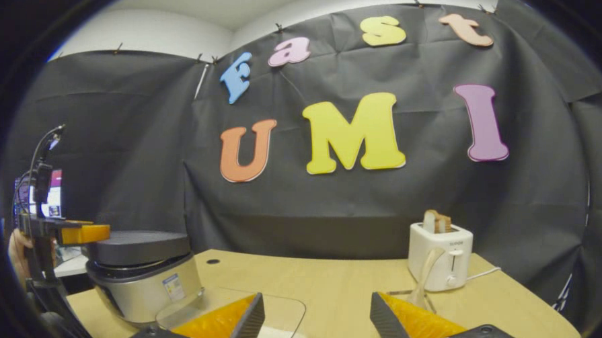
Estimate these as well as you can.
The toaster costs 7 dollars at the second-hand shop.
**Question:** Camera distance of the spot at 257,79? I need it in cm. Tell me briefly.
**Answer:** 105.2 centimeters.

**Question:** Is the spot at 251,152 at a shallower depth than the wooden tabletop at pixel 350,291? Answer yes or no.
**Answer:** no

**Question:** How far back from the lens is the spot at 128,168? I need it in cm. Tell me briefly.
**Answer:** Depth: 90.2 centimeters.

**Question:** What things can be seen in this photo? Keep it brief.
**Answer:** Toaster with bread, silver and black appliance, colourful letters, table, gripper jaws

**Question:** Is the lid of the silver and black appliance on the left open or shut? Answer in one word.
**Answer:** Shut

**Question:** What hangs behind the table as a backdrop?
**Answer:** Black fabric or sheeting

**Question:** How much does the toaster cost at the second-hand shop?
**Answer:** The toaster costs 7 dollars.

